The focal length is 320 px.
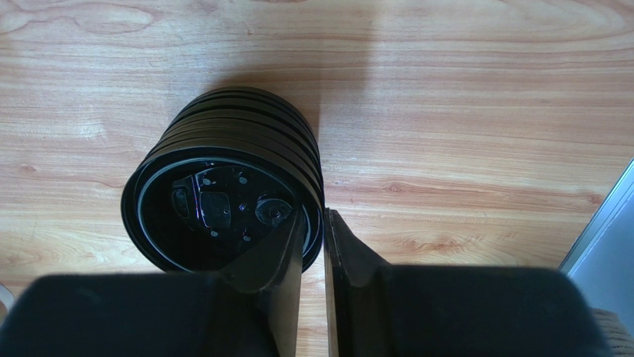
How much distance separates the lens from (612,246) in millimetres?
246

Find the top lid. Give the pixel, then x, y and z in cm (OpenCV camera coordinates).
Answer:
(216, 204), at (-4.6, 1.3, 15.3)

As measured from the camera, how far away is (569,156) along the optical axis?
0.20 m

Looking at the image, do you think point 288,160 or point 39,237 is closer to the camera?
point 288,160

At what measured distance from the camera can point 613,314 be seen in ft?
0.73

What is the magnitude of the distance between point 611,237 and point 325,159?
0.23m

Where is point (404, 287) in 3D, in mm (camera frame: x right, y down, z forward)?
(10, 11, 33)

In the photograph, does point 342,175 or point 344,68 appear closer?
point 344,68

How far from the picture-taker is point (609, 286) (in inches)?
10.50

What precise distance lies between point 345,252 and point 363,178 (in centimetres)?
13.4

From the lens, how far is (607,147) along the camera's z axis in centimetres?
20.0

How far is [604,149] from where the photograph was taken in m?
0.20

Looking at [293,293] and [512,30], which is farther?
[512,30]

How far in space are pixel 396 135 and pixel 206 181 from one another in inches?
4.67

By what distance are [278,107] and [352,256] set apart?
0.344 ft

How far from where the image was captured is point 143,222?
0.15 m

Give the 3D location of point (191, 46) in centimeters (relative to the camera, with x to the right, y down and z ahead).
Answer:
(-6.8, -7.3, 17.6)

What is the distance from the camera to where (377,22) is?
16.6 centimetres
